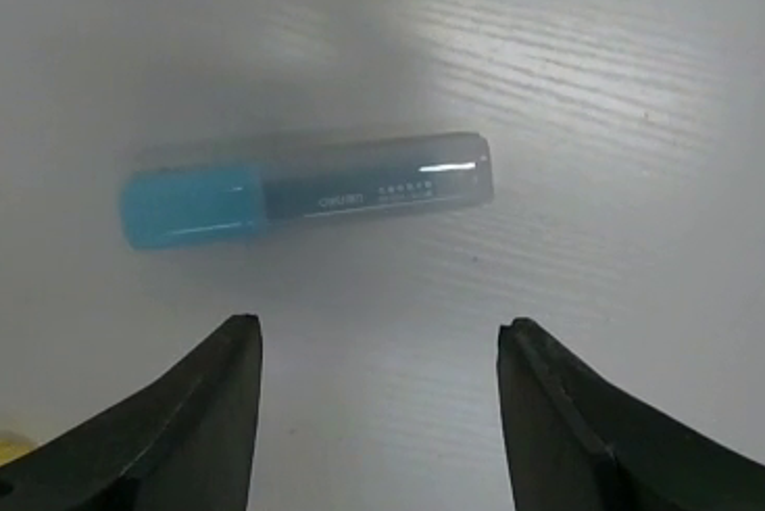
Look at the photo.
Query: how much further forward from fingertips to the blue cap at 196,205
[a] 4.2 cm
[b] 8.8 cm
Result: [b]
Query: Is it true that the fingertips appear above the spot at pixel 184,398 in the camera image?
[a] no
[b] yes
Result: [b]
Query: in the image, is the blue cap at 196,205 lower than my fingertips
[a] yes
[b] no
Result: [b]
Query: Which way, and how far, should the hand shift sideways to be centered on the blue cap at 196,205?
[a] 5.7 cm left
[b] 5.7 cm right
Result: [a]
